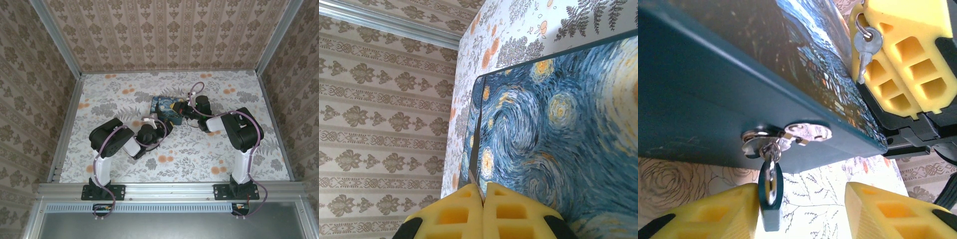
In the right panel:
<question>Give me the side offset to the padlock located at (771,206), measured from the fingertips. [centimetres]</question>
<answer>1.3 centimetres to the left.</answer>
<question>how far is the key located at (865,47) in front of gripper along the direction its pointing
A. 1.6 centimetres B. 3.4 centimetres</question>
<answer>B.</answer>
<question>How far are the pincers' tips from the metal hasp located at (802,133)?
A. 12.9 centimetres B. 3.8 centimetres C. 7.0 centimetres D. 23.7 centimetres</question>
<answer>B.</answer>
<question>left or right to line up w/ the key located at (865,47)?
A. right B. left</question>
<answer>A.</answer>
